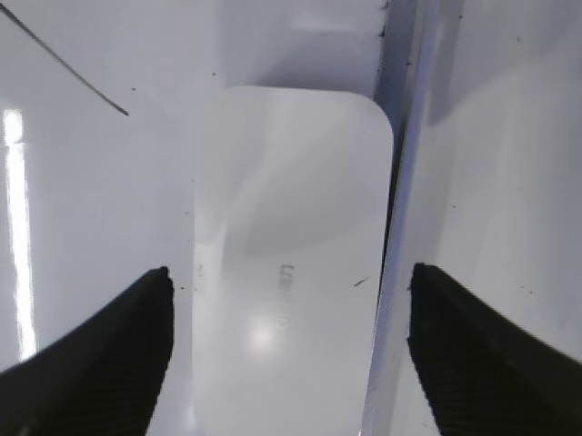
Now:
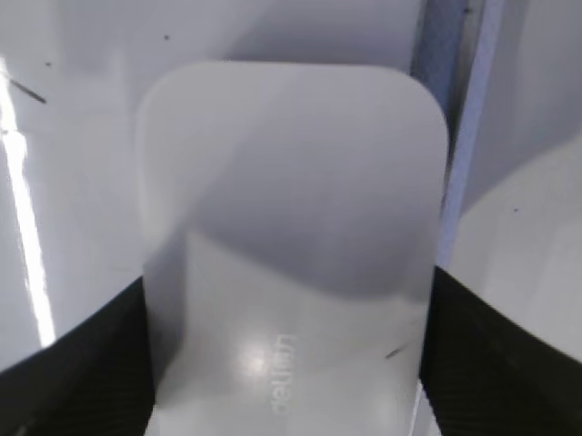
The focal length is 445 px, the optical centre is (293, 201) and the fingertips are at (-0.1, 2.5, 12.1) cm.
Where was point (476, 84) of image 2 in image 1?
[416, 111]
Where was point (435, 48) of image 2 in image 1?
[388, 87]
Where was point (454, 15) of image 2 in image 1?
[400, 66]
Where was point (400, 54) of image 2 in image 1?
[366, 88]
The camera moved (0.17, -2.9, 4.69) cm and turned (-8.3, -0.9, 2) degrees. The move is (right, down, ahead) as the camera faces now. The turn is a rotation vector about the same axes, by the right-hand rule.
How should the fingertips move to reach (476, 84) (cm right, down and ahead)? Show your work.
Same point in image 1: (416, 111)
Lens distortion: small
Without the rotation = (416, 111) rotated by (8.3, 0.9, -2) degrees = (424, 36)
Disparity in x = 424 - 476 = -52 px
Pixels from centre = 424 - 293 = 131 px
Depth = (focal length * move right - pixels from centre * move ahead) / disparity = (445 * 0.17 - 131 * 4.69) / (-52) = (75.65 - 614.39) / (-52) = -538.74 / (-52) = 10.4 cm
Right of the camera = (x - centre x) * depth / focal length = (476 - 293) * 10.4 / 445 = 4.3 cm
Down from the camera = (y - centre y) * depth / focal length = (84 - 201) * 10.4 / 445 = -2.7 cm
From the fingertips = (right, down, depth) - fingertips = (4.3, -2.7, 10.4) - (-0.1, 2.5, 12.1) = (4.4, -5.2, -1.7) cm
Between the fingers? no
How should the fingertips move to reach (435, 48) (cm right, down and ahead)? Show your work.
Same point in image 1: (388, 87)
Lens distortion: small
Without the rotation = (388, 87) rotated by (8.3, 0.9, -2) degrees = (395, 11)
Disparity in x = 395 - 435 = -40 px
Pixels from centre = 395 - 293 = 102 px
Depth = (focal length * move right - pixels from centre * move ahead) / disparity = (445 * 0.17 - 102 * 4.69) / (-40) = (75.65 - 478.38) / (-40) = -402.73 / (-40) = 10.1 cm
Right of the camera = (x - centre x) * depth / focal length = (435 - 293) * 10.1 / 445 = 3.2 cm
Down from the camera = (y - centre y) * depth / focal length = (48 - 201) * 10.1 / 445 = -3.5 cm
From the fingertips = (right, down, depth) - fingertips = (3.2, -3.5, 10.1) - (-0.1, 2.5, 12.1) = (3.3, -6.0, -2.0) cm
Between the fingers? no
